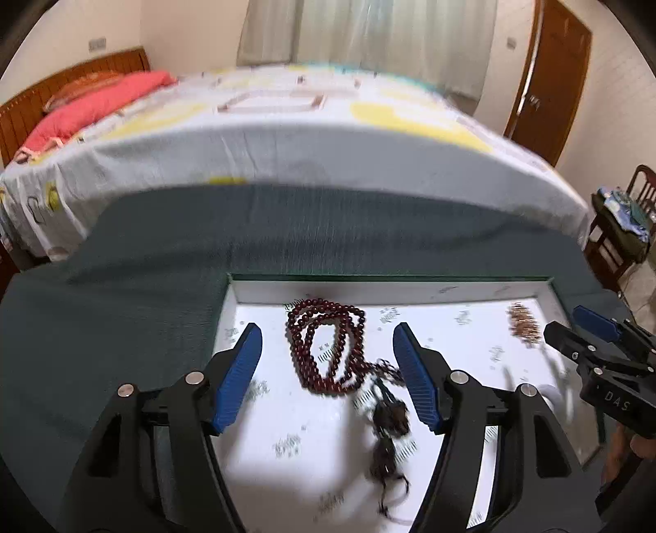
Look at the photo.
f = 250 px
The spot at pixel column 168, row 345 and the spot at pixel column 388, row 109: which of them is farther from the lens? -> the spot at pixel column 388, row 109
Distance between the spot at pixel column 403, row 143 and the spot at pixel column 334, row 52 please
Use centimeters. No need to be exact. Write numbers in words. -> one hundred thirty-seven centimetres
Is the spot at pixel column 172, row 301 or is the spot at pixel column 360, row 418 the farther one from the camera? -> the spot at pixel column 172, row 301
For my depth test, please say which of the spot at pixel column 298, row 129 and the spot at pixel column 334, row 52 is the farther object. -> the spot at pixel column 334, row 52
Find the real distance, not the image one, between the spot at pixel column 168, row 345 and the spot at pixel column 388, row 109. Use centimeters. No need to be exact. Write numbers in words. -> fifty-three centimetres
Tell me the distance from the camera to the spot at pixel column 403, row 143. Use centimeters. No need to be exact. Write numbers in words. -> thirty-three centimetres
